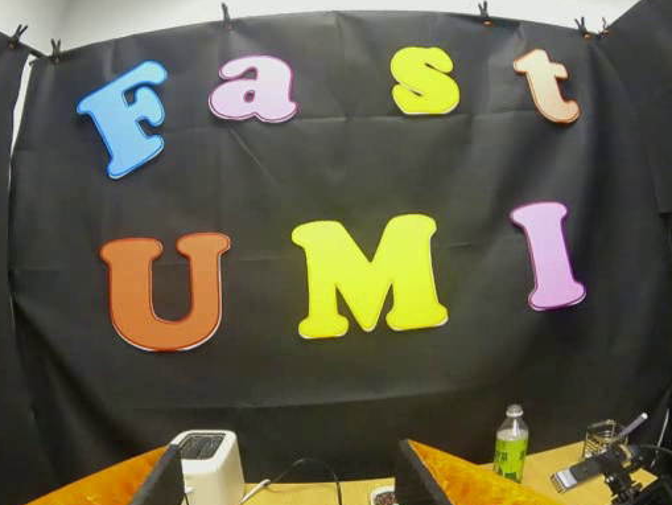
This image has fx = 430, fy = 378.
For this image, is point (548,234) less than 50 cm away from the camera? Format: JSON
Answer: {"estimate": false}
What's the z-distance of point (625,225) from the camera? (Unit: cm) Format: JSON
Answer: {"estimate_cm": 92}
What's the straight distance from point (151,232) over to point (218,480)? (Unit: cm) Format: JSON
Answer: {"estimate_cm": 64}
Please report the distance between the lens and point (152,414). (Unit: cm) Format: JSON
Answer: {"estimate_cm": 83}
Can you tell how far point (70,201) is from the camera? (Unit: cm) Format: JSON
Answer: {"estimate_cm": 89}
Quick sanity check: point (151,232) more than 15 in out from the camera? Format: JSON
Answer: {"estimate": true}
